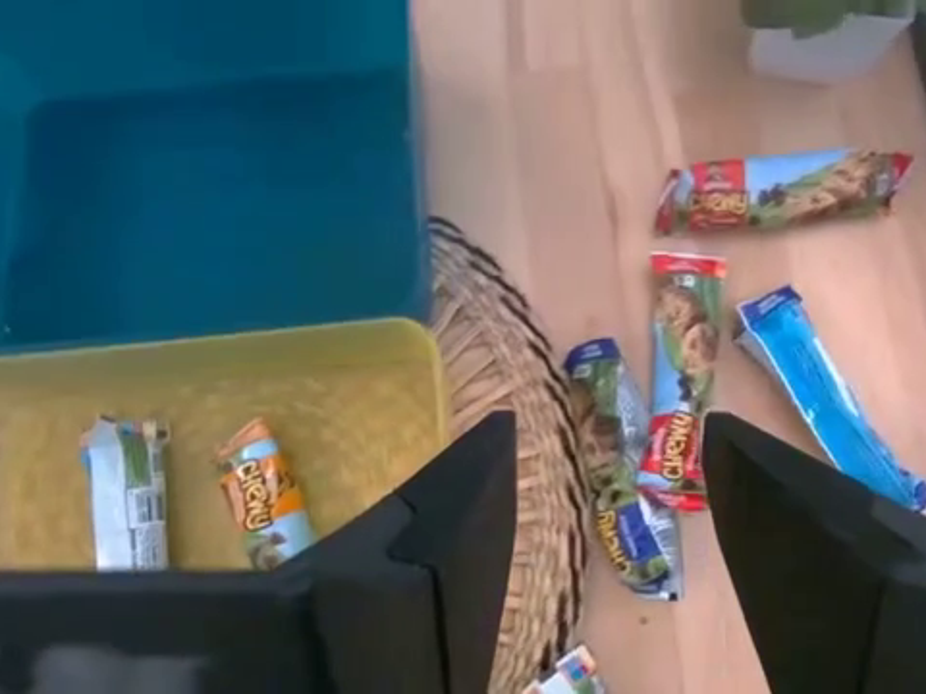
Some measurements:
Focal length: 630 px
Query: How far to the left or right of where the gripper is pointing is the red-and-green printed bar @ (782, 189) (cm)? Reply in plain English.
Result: Measured sideways from the fingers, the position of the red-and-green printed bar @ (782, 189) is 11.5 centimetres to the right.
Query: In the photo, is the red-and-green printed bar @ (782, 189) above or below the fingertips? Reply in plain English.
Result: The red-and-green printed bar @ (782, 189) appears above the fingertips in the photo.
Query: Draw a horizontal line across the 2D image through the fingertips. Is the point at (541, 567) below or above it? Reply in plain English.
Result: The point at (541, 567) appears below the fingertips in the 2D image.
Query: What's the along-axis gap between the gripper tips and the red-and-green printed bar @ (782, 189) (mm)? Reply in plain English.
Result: To be level with the red-and-green printed bar @ (782, 189), the gripper must still advance 241 millimetres.
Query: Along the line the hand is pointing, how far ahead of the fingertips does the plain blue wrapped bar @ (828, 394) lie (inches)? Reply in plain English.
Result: Projected onto the approach axis, the distance from the fingertips to the plain blue wrapped bar @ (828, 394) comes to 7.3 inches.
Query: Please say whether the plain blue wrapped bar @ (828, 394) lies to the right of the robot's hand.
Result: yes
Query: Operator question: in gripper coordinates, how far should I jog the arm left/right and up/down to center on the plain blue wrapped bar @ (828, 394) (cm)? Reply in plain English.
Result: The sideways and vertical offset from the gripper's axis to the plain blue wrapped bar @ (828, 394) is 13.1 centimetres to the right and 7.5 centimetres down.
